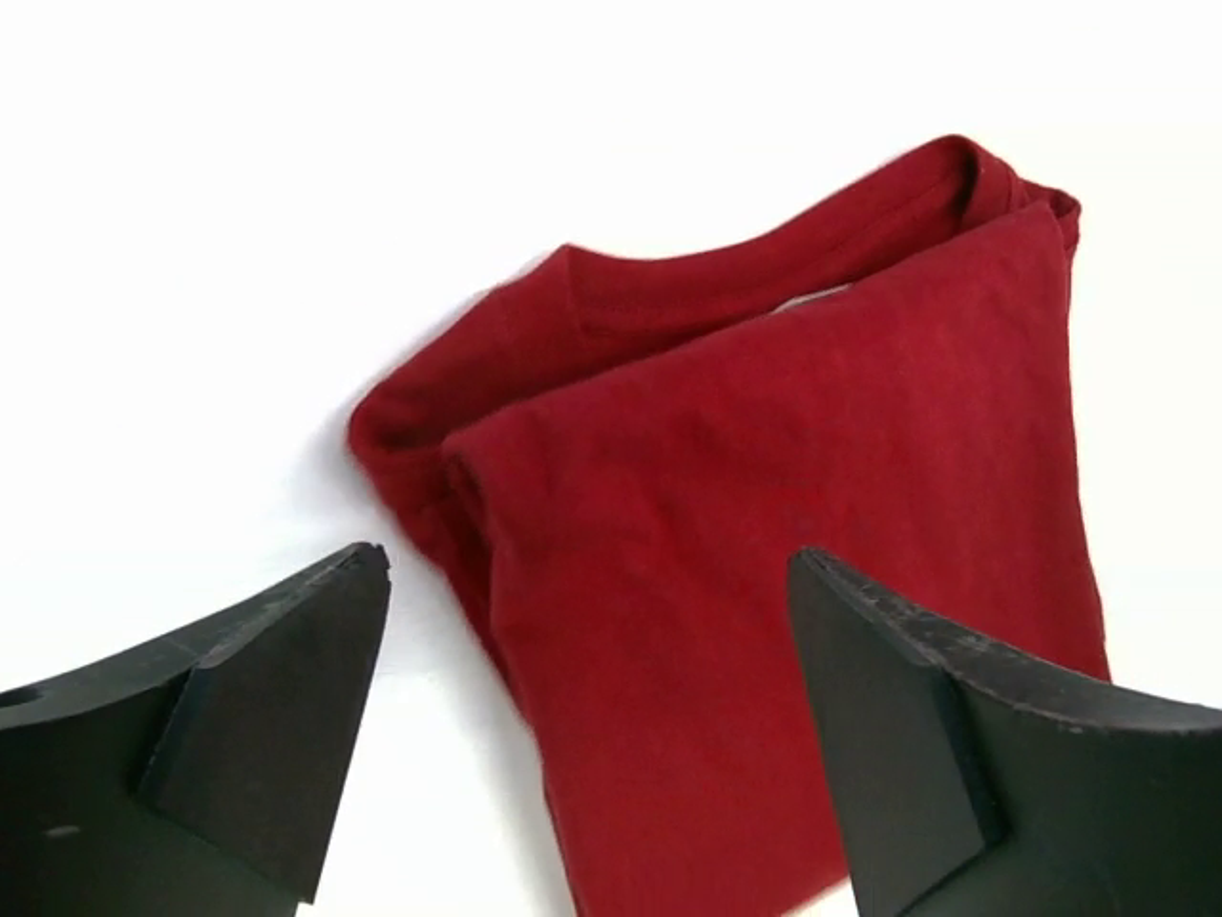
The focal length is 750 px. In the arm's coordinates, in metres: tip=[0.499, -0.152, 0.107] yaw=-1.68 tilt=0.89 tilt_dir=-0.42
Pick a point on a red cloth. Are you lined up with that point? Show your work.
Red cloth: at (617, 447)
Where the gripper would land if lowered straight down: (524, 520)
Gap right in the image ≈ 0.026 m
Gap up in the image ≈ 0.019 m
Image right, in the arm's axes = (cos(yaw), sin(yaw)) = (cos(-1.68), sin(-1.68)) = (-0.109, -0.994)
Image up, in the arm's axes = (-sin(yaw), cos(yaw)) = (0.994, -0.109)
Move = gap right × image right + gap up × image up = 0.026 × (-0.109, -0.994) + 0.019 × (0.994, -0.109) = (0.016, -0.028) m
New position = tip + move = (0.499, -0.152) + (0.016, -0.028) = (0.515, -0.180) m
Distance to move = √(0.016² + (-0.028)²) = 0.032 m
Lined up (within 0.02 m)? 0.032 ≥ 0.02, so no
